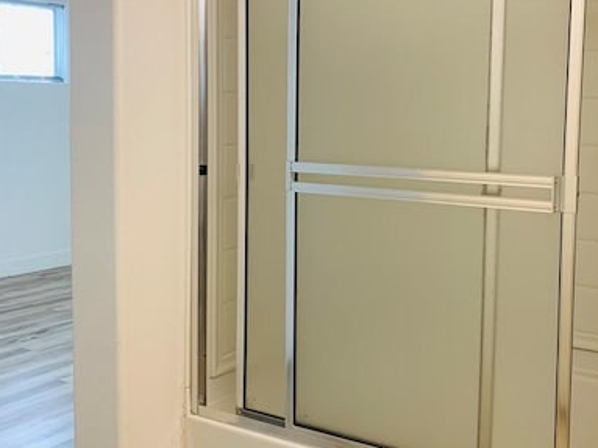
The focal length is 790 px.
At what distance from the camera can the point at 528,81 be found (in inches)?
69.4

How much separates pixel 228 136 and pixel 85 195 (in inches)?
17.8

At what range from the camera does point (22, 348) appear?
13.5ft

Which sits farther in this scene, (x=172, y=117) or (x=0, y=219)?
(x=0, y=219)

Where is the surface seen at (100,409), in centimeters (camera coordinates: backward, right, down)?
(-213, -52, 49)

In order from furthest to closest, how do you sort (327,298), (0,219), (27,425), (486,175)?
(0,219) → (27,425) → (327,298) → (486,175)

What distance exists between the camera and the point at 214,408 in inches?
90.3

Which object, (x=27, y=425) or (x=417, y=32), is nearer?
(x=417, y=32)

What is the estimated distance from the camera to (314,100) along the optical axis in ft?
6.96

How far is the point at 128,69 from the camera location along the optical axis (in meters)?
1.99

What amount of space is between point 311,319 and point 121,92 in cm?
78

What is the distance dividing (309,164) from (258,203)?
0.23 m

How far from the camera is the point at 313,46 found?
211 cm

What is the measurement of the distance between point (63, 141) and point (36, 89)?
1.51 feet

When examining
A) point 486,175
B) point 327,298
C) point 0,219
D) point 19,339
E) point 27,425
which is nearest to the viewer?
point 486,175

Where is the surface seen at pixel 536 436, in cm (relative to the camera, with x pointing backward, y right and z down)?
(-183, 55, 49)

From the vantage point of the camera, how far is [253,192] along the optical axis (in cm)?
228

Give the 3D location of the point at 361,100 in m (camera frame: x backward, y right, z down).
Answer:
(-2.05, 0.16, -0.32)

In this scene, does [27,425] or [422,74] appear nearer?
[422,74]

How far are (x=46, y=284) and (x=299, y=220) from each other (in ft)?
12.6

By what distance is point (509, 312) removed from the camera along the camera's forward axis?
1856 millimetres

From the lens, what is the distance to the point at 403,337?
2.04m

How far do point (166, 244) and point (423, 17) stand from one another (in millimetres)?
905
